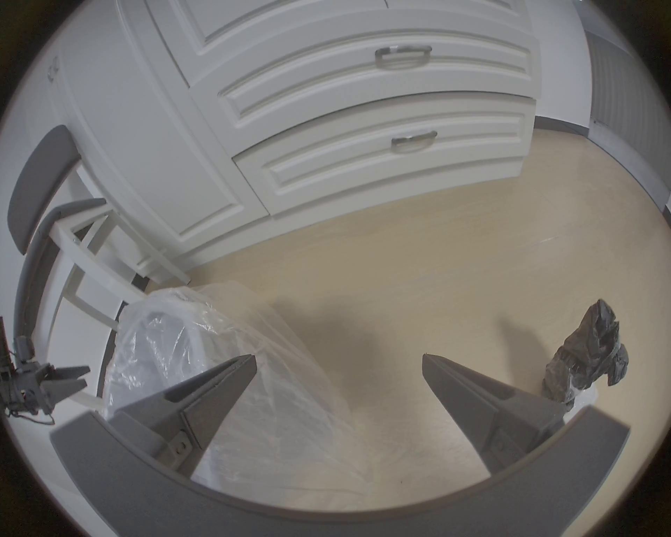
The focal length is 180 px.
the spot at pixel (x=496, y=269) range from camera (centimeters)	28
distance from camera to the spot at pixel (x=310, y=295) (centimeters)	38
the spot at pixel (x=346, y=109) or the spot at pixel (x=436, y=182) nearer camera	spot at pixel (x=346, y=109)
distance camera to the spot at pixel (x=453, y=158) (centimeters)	36
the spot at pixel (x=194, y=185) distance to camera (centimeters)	37
